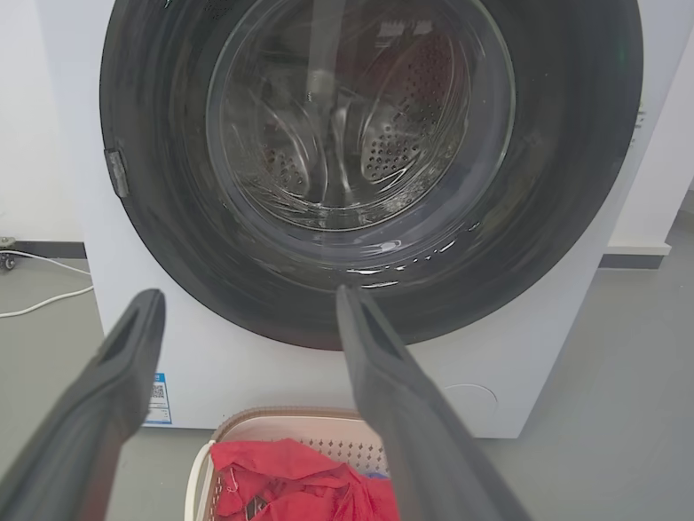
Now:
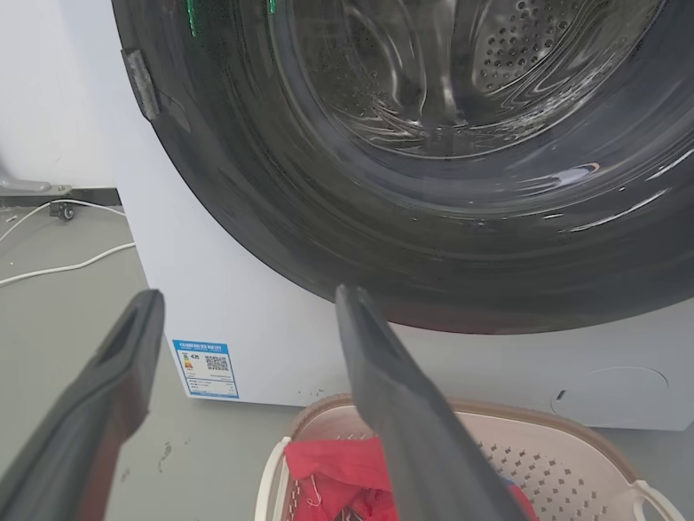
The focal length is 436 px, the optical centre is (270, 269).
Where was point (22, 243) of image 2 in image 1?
out of view
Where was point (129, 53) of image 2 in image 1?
[110, 152]
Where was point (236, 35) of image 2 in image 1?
[185, 147]
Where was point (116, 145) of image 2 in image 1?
[89, 212]
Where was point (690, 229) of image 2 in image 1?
[476, 282]
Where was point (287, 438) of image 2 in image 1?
[212, 441]
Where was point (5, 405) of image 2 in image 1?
out of view
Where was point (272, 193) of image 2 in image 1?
[206, 251]
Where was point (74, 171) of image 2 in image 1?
[18, 225]
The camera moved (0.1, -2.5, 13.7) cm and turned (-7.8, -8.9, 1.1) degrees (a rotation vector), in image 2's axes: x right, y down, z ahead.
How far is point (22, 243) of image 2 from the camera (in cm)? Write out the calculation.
Match in image 1: out of view, so can't triangulate
Estimated depth: about 103.9 cm
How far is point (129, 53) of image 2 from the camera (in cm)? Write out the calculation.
Match in image 1: (110, 152)
Lens distortion: small
With the camera's turn undone = (110, 152) rotated by (7.8, 8.9, -1.1) degrees = (175, 95)
Shift in x = 175 - 129 = 46 px
Pixels from centre = 175 - 270 = -95 px
Depth = (focal length * move right - pixels from centre * move ahead) / shift = (436 * 0.1 - (-95) * 13.7) / 46 = (43.6 - (-1301.5)) / 46 = 1345.1 / 46 = 29.2 cm
